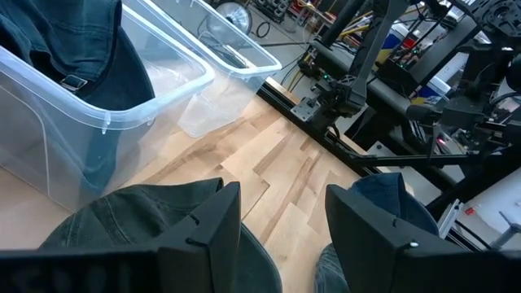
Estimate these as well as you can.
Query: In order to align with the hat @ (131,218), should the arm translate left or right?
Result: Should be left.
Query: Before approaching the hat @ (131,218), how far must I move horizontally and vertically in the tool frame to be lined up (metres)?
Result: It's 0.15 metres to the left and 0.11 metres down.
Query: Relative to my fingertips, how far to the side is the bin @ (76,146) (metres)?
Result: 0.17 metres to the left, more or less.
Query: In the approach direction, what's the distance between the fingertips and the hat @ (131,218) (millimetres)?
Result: 141 millimetres.
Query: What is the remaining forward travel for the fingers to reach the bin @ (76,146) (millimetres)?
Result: The bin @ (76,146): 108 millimetres.
